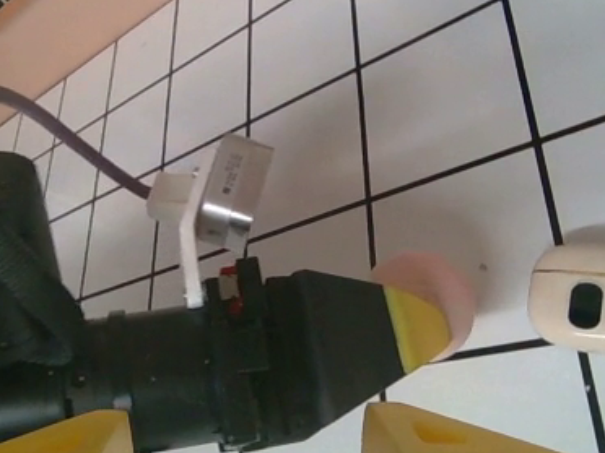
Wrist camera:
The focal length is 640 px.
What's the camera depth reading for the surface at (171,314)?
1. 23.0 centimetres 2. 48.5 centimetres 3. 10.9 centimetres 4. 102.4 centimetres
-> 1.
distance from camera to the surface at (426,111)?
1. 18.3 centimetres 2. 38.8 centimetres
-> 2.
I want to know how far the surface at (423,234) is from the camera.
1. 19.9 centimetres 2. 65.7 centimetres 3. 119.2 centimetres 4. 36.2 centimetres
-> 4.
Can you estimate how far the surface at (402,5) is from the surface at (423,234)?
1. 44.0 centimetres 2. 16.5 centimetres 3. 26.9 centimetres
-> 2.
Seen from the camera, which is farther off, the surface at (7,36) or the surface at (243,437)?
1. the surface at (243,437) 2. the surface at (7,36)
-> 2.
need distance the surface at (7,36) to the surface at (426,111)
1. 34.7 centimetres 2. 51.1 centimetres 3. 110.8 centimetres 4. 75.2 centimetres
-> 2.
I'd like the distance from the camera to the surface at (402,5).
1. 316.6 centimetres 2. 42.9 centimetres 3. 83.5 centimetres 4. 162.6 centimetres
-> 2.
What's the distance from my viewpoint to the surface at (379,260)?
1. 37.3 centimetres 2. 70.3 centimetres 3. 132.3 centimetres
-> 1.
